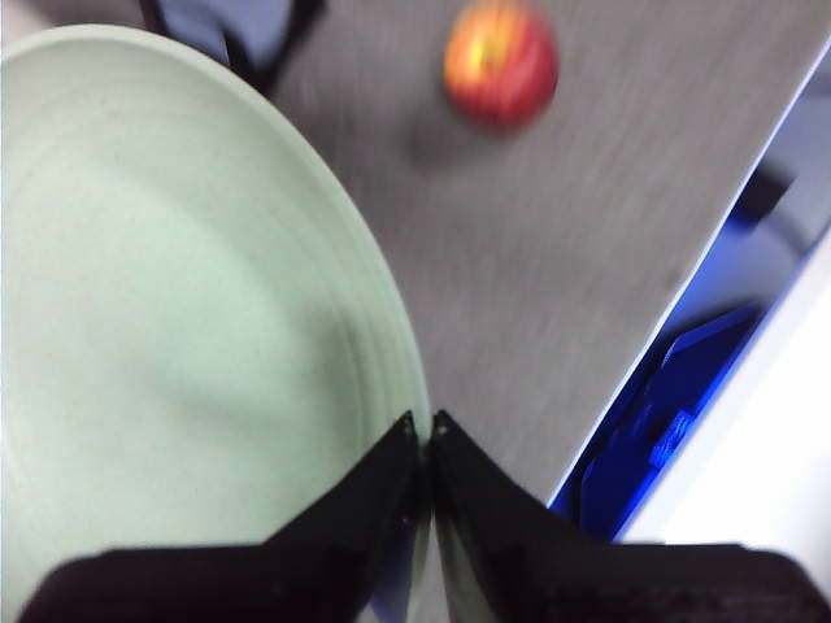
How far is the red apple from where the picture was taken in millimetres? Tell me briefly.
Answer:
356 millimetres or so.
